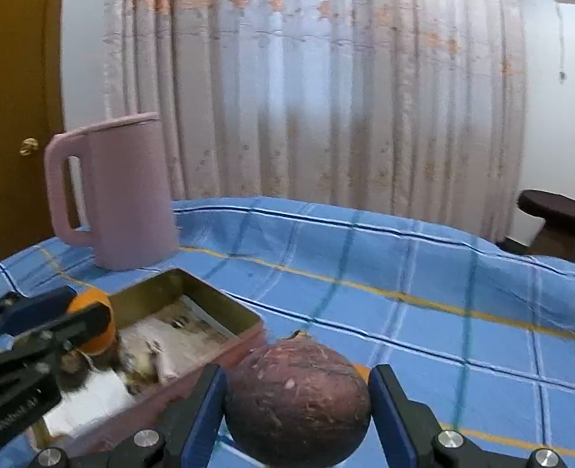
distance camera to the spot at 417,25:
50.5 inches
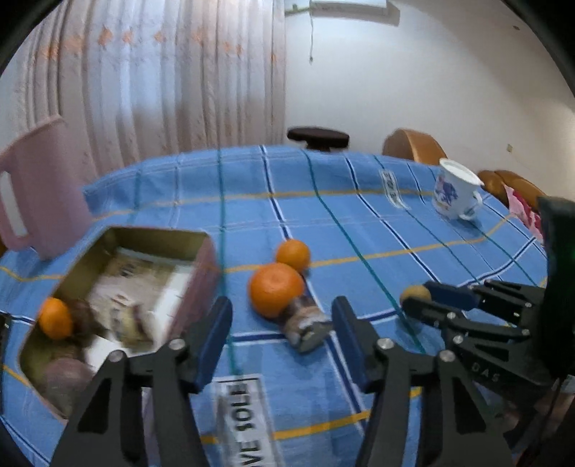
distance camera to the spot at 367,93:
70.9 inches
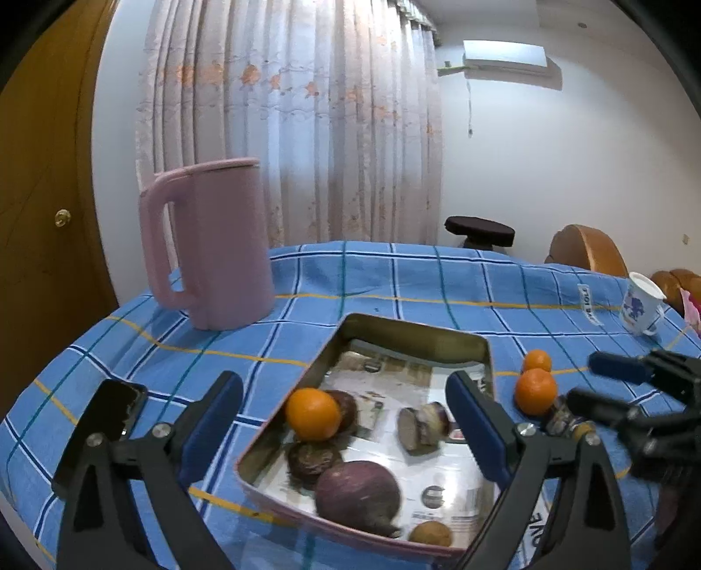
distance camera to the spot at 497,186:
79.6 inches
